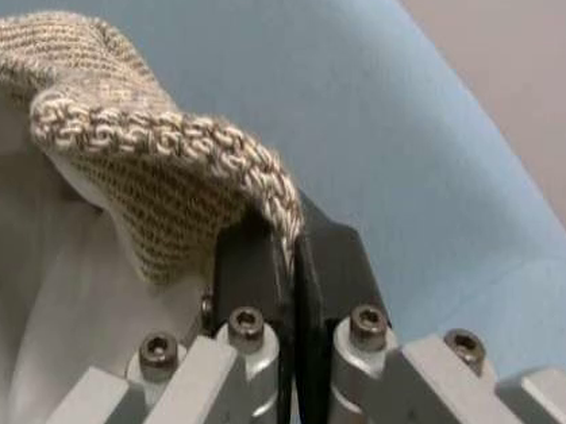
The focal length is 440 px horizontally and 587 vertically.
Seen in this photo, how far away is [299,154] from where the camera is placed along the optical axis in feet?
1.69

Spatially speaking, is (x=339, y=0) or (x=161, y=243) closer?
(x=161, y=243)

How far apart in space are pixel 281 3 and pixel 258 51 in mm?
47

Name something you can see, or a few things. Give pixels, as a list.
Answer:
- rolled knit hem (160, 146)

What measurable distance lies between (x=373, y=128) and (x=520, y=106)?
203 millimetres

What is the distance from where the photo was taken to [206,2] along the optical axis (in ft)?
1.69

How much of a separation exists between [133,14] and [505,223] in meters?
0.47

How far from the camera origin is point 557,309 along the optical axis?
0.46 metres

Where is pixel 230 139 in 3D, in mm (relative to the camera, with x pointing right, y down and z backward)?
(-14, -14, -116)

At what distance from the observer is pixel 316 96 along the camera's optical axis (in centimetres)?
50.0

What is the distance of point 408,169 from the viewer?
48.7 cm

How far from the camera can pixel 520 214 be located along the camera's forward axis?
0.49 m

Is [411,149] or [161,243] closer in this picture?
[161,243]

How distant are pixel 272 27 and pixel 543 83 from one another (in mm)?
324

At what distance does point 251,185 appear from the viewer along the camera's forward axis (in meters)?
0.12

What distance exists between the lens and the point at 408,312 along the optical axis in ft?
1.66

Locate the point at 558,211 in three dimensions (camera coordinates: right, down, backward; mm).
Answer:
(334, 0, -571)

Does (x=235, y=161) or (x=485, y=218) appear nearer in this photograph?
(x=235, y=161)
